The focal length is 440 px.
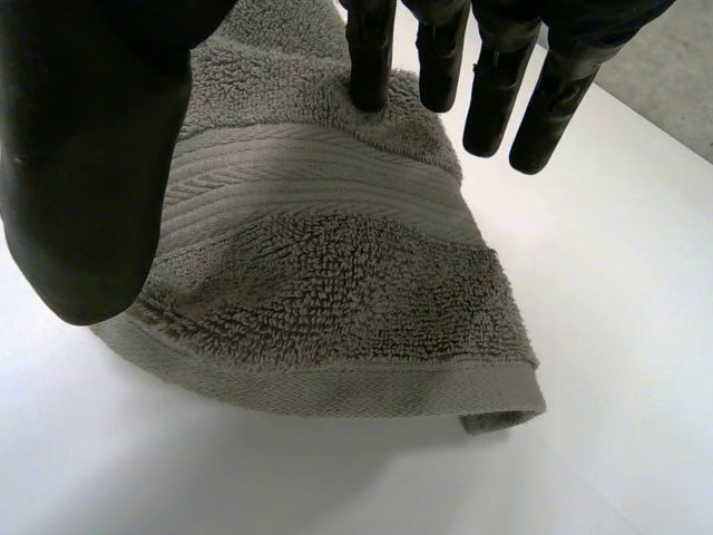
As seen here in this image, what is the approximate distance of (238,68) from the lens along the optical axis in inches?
6.49

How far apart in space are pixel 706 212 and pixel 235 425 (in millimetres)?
497

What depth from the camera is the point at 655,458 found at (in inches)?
9.29

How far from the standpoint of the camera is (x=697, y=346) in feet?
0.990

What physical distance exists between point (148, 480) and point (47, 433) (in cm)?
3.9

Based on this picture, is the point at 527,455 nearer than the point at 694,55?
Yes

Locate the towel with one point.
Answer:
[335, 280]

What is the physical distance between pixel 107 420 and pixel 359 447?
9.8 cm

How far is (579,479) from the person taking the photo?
213 millimetres

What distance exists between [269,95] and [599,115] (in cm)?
49.3

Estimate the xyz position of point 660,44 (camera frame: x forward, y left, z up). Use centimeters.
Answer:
(53.0, -37.5, 26.8)

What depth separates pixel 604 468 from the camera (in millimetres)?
222

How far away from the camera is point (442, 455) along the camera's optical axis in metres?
0.195

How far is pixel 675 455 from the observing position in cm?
24.2

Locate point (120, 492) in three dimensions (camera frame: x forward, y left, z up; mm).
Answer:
(150, 80, -79)

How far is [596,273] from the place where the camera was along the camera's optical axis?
0.315 metres

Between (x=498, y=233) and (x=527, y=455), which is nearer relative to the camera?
(x=527, y=455)

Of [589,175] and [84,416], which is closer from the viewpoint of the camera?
[84,416]
